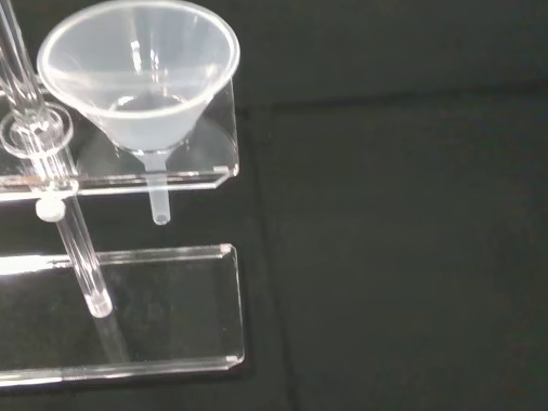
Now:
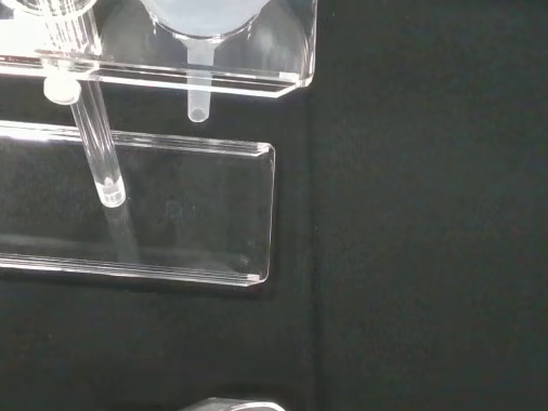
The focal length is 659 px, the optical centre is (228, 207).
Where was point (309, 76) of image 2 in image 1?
[235, 166]
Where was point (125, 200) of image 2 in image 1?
[111, 309]
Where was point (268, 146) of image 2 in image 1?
[229, 246]
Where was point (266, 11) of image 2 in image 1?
[199, 128]
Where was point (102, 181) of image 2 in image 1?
[90, 292]
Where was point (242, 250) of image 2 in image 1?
[218, 337]
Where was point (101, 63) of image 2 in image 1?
[78, 180]
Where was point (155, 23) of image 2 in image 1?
[117, 148]
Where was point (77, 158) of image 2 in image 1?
[67, 281]
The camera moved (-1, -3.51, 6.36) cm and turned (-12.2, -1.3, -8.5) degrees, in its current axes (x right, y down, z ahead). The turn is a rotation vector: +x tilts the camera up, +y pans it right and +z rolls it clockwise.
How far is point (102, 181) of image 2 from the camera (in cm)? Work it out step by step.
Match in image 1: (90, 292)
Lens distortion: small
With the camera's turn undone = (90, 292) rotated by (12.2, 1.3, 8.5) degrees = (105, 131)
Disparity in y = 131 − 181 = -50 px
Pixels from centre = 131 − 207 = -76 px
Depth = (focal length × move down − pixels from centre × move ahead) / disparity = (659 × (-3.51) − (-76) × 6.36) / (-50) = (-2313.09 − (-483.36)) / (-50) = -1829.73 / (-50) = 36.6 cm
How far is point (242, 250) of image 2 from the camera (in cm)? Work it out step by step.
Match in image 1: (218, 337)
Lens distortion: small
With the camera's turn undone = (218, 337) rotated by (12.2, 1.3, 8.5) degrees = (225, 194)
Disparity in y = 194 − 250 = -56 px
Pixels from centre = 194 − 207 = -13 px
Depth = (focal length × move down − pixels from centre × move ahead) / disparity = (659 × (-3.51) − (-13) × 6.36) / (-56) = (-2313.09 − (-82.68)) / (-56) = -2230.41 / (-56) = 39.8 cm
